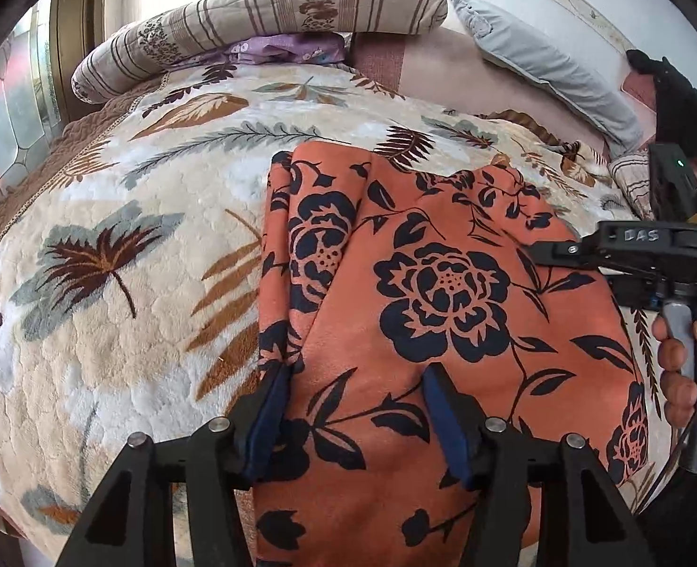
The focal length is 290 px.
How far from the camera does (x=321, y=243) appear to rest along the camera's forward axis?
128 mm

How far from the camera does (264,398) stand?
0.085 metres

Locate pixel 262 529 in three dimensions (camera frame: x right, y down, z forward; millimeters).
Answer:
(-29, 81, 67)

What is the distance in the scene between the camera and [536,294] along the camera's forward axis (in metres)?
0.149

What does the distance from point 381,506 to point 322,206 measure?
0.132 metres

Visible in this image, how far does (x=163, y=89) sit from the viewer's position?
36.4cm

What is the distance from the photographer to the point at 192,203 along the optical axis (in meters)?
0.198

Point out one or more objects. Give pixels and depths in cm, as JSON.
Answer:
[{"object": "orange floral garment", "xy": [439, 301], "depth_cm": 12.7}]

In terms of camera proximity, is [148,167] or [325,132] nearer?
[148,167]

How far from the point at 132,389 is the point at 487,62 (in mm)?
756

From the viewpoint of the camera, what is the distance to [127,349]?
12.1 cm

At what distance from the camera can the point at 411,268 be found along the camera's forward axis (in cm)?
13.4

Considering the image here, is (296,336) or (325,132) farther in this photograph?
(325,132)

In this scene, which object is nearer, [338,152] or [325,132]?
[338,152]

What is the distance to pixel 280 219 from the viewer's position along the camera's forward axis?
14.3 cm

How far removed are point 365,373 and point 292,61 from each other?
568 mm

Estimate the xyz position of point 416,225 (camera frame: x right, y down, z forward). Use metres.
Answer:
(0.037, -0.032, 0.153)

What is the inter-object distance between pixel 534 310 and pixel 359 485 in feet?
0.423
